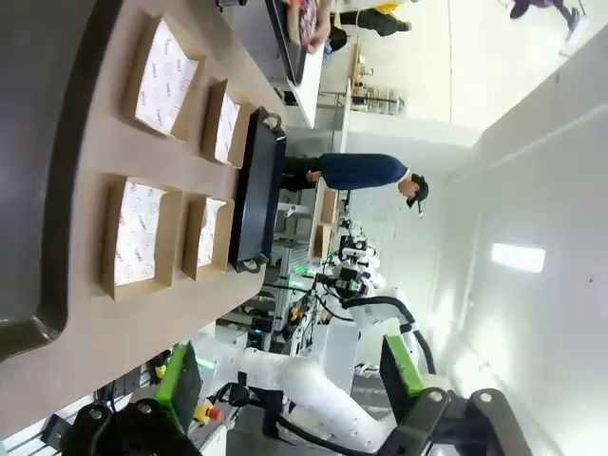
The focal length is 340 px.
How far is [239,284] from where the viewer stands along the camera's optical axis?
87.0cm

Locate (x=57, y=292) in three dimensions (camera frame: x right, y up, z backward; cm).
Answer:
(-23.3, -5.7, -26.4)

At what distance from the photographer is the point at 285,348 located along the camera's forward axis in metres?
2.587

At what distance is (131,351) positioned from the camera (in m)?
0.426

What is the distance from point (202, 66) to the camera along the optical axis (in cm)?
45.3

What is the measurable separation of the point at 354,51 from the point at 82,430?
194.09 inches

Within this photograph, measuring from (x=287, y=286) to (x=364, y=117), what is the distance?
2.867 meters

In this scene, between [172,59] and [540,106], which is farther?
[540,106]

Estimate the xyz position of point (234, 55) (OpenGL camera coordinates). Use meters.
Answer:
(-0.137, 0.350, -0.611)

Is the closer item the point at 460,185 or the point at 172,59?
the point at 172,59

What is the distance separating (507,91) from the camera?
3.662 meters

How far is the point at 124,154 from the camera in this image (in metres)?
0.370

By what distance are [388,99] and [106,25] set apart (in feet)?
14.876

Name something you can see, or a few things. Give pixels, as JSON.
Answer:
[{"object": "donuts", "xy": [306, 17]}]

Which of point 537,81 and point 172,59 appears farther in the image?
point 537,81

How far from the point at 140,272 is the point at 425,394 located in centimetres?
43.2

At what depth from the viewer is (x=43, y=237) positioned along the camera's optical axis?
0.257m

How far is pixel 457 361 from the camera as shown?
355.7 cm
